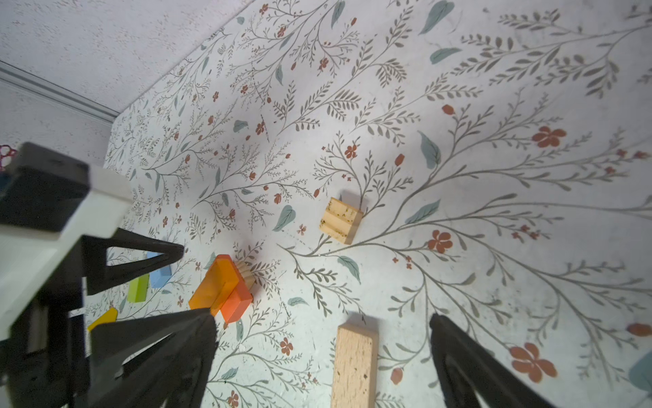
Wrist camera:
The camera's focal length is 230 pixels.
Hauling the plain tan grooved wood block at (356, 347) over to the orange block at (220, 281), which side of the plain tan grooved wood block at (356, 347) is the leading side, right or left?
Answer: Left
Shifting the plain tan grooved wood block at (356, 347) which way, right or left in the camera view, would widen the horizontal gap between it and the orange block at (220, 281)?
Answer: Right
Which is nearer to bumping into the bottom border of the picture: the orange block at (220, 281) or the plain tan grooved wood block at (356, 347)?
Answer: The plain tan grooved wood block
